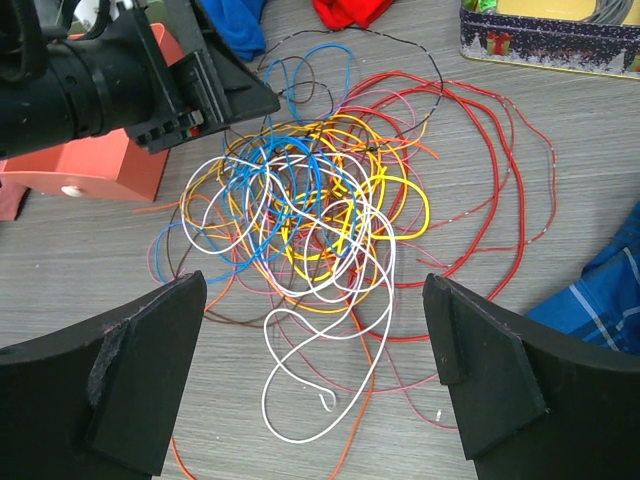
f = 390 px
gripper pushed 2 cm where it points... still short of the blue checked cloth at x=596, y=310?

yes

Please say distance from gripper finger tip until the red cloth at x=334, y=19.

37.6 cm

How far should you strafe to line up with the soft blue cloth at x=234, y=17?

9.6 cm left

What's the forward offset of the soft blue cloth at x=234, y=17 from the fingertips along the tool axis?

38.5 cm

